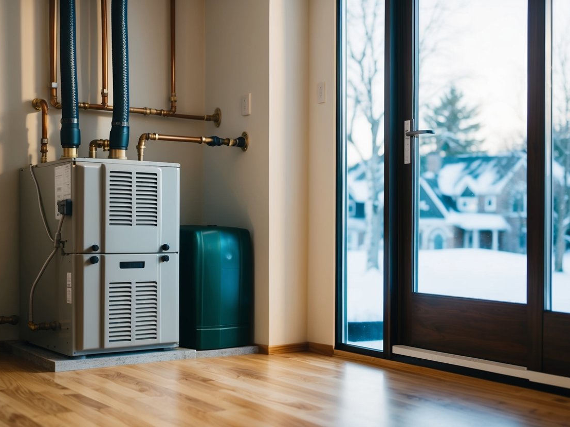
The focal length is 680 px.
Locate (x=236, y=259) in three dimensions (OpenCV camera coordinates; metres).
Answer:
(-0.25, 0.24, 3.54)

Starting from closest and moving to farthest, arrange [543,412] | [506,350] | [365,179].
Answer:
[543,412] < [506,350] < [365,179]

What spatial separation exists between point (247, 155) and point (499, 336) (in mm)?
1636

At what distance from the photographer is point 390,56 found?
10.7ft

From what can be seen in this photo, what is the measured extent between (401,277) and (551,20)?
1.30m

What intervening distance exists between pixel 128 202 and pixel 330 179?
105 cm

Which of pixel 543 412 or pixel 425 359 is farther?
pixel 425 359

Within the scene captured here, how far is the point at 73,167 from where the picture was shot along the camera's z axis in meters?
3.03

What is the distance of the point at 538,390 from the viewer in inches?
103

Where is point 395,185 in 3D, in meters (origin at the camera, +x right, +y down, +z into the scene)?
(0.53, -0.14, 3.24)

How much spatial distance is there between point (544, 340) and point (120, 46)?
7.82 feet

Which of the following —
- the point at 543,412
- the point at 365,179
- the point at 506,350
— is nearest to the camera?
the point at 543,412

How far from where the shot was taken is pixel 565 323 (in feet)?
8.42

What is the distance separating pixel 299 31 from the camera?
3.69 meters

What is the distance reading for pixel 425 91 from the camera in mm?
3175

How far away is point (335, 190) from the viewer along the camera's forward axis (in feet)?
11.6

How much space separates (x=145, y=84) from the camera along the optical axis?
391 centimetres

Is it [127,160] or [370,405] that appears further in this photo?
[127,160]

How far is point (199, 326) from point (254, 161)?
3.00 feet

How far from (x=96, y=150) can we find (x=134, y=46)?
677 millimetres

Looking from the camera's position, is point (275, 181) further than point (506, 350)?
Yes

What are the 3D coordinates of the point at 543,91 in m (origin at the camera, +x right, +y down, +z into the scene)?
(1.01, -0.48, 2.65)

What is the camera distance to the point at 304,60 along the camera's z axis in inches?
146
